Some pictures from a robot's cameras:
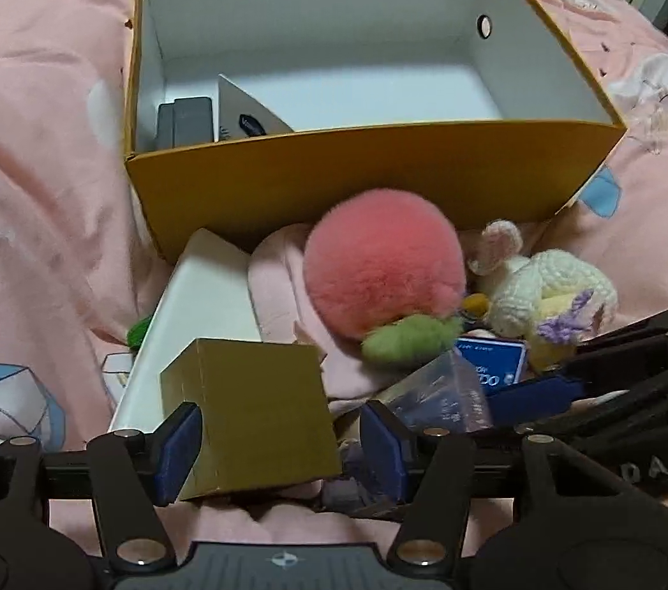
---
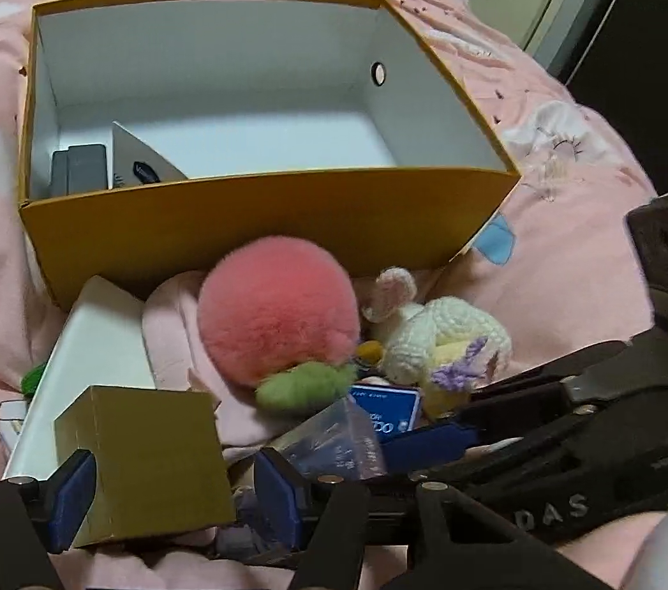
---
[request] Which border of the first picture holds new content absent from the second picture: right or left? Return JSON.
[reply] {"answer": "left"}
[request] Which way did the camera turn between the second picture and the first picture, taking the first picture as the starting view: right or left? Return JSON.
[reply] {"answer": "right"}
